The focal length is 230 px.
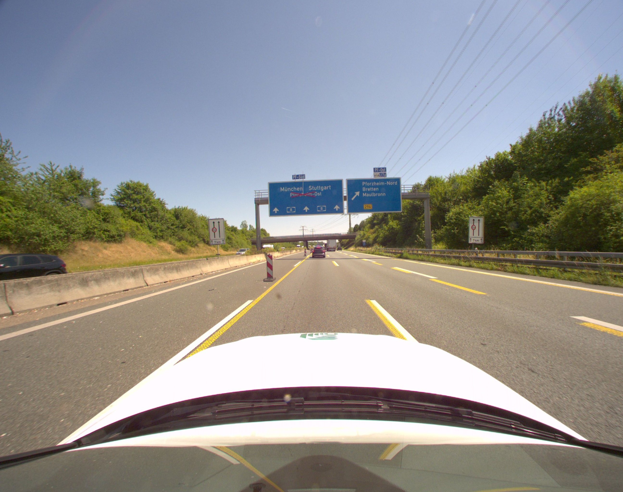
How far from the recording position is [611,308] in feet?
17.8

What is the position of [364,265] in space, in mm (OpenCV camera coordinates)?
(3900, 1639, 18643)

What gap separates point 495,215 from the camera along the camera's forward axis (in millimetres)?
19836

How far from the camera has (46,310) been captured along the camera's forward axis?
6.17m

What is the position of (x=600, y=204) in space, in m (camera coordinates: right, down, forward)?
(14.88, -2.07, 12.17)

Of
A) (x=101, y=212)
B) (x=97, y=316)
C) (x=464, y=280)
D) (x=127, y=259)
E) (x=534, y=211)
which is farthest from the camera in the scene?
(x=101, y=212)

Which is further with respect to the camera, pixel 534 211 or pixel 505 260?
pixel 534 211

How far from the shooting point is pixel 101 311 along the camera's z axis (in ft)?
19.0

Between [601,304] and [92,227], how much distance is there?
49574 mm

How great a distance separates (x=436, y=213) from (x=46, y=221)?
48908 millimetres

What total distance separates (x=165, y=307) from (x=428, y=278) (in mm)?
10228

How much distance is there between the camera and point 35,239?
84.9 feet

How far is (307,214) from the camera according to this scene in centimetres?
2876

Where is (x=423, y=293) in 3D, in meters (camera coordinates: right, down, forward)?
(3.38, 1.52, 7.34)

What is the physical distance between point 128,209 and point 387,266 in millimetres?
53507

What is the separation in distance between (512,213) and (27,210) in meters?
50.9

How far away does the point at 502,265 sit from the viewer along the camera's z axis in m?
14.2

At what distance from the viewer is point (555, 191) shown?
18175 mm

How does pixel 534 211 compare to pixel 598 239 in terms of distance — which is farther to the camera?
pixel 534 211

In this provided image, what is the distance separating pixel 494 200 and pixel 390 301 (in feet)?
65.7

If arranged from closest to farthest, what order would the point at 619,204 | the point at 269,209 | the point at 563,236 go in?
the point at 619,204, the point at 563,236, the point at 269,209

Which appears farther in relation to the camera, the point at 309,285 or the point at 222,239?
the point at 222,239

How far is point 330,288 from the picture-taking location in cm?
846
